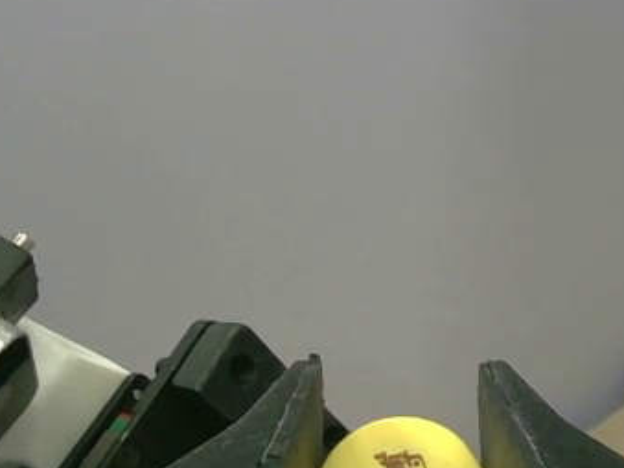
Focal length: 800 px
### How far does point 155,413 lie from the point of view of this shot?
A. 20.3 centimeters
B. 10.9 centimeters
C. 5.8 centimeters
A

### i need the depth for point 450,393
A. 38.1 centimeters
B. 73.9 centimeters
B

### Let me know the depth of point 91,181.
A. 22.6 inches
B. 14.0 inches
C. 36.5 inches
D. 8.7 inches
A

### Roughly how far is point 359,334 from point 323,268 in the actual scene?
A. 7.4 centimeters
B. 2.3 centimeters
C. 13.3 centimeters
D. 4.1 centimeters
A

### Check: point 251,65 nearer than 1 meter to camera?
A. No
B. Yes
B

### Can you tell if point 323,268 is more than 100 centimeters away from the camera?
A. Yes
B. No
B

